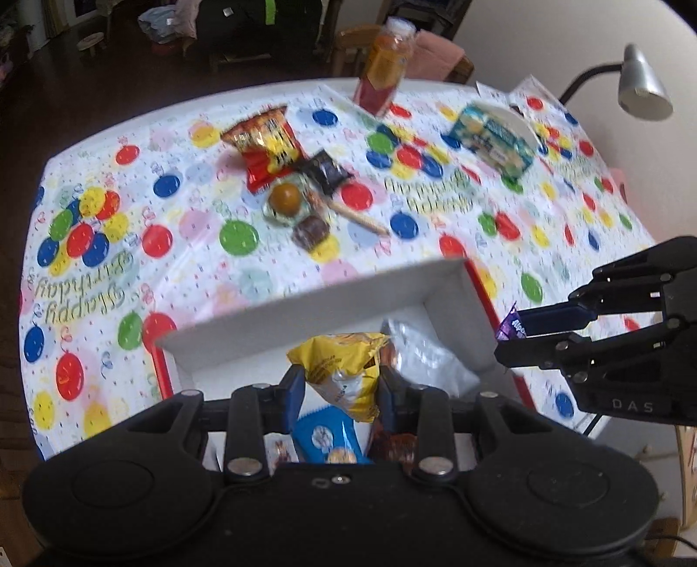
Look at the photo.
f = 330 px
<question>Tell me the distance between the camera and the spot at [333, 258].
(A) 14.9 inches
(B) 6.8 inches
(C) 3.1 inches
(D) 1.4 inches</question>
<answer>(A) 14.9 inches</answer>
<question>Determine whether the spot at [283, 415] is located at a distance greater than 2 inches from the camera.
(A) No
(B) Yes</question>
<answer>(B) Yes</answer>
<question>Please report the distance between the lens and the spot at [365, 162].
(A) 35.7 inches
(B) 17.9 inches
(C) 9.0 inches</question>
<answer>(B) 17.9 inches</answer>
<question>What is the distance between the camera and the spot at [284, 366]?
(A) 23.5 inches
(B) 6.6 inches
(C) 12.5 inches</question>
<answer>(C) 12.5 inches</answer>
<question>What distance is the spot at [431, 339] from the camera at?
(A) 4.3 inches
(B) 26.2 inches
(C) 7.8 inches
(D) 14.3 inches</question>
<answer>(D) 14.3 inches</answer>
